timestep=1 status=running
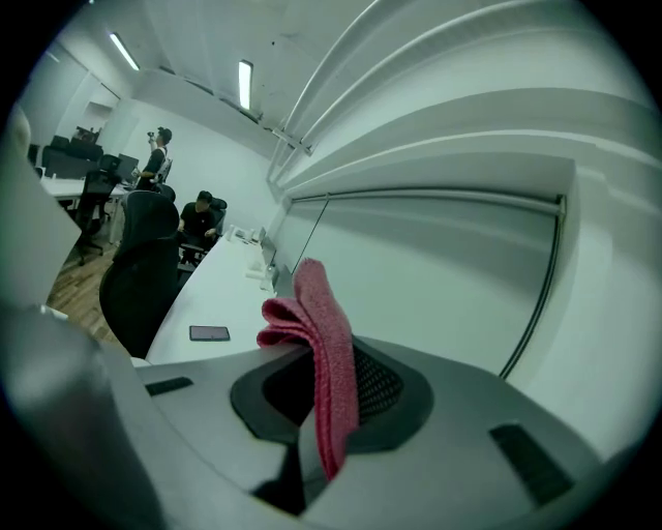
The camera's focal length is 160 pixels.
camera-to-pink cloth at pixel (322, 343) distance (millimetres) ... 75
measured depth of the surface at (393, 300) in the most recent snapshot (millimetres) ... 679
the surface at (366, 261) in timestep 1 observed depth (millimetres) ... 907
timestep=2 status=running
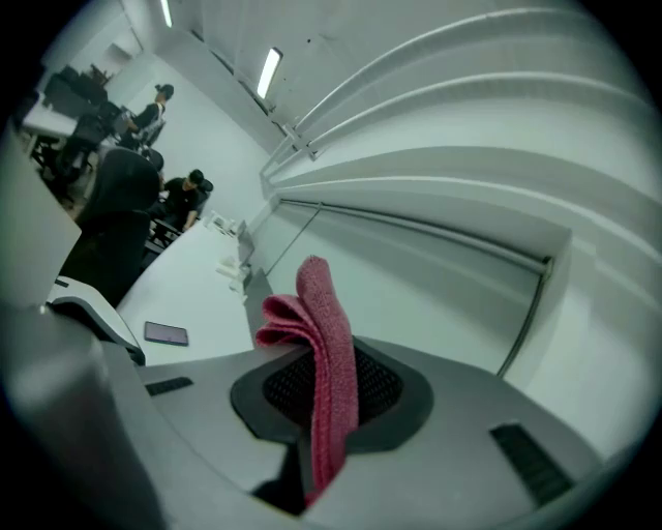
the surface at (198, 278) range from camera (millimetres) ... 818
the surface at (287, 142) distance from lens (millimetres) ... 1581
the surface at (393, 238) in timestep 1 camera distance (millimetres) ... 789
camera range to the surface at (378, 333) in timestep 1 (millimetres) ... 683
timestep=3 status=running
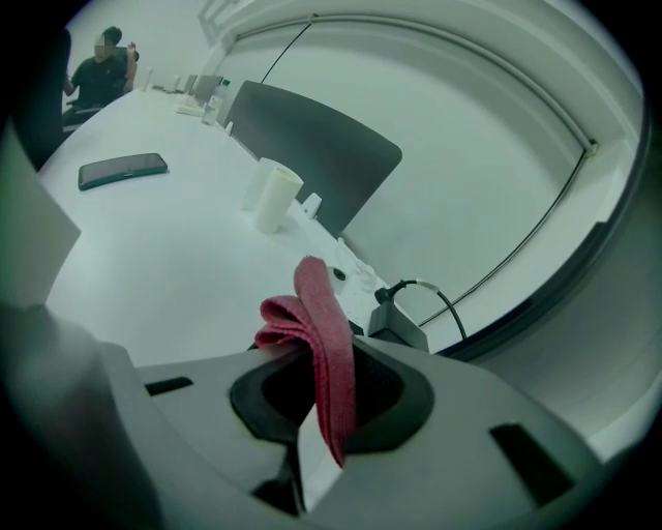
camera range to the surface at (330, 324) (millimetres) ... 79
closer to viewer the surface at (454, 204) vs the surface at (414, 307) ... surface at (454, 204)
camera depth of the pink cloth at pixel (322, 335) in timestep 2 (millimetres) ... 79
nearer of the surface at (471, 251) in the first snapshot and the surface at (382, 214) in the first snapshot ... surface at (471, 251) in the first snapshot
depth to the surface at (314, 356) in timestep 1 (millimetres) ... 75
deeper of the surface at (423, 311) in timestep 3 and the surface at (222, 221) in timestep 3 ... surface at (423, 311) in timestep 3
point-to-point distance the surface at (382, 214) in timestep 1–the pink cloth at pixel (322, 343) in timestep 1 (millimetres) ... 953
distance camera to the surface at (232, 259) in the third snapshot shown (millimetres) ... 191
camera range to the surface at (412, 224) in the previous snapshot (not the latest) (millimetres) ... 779
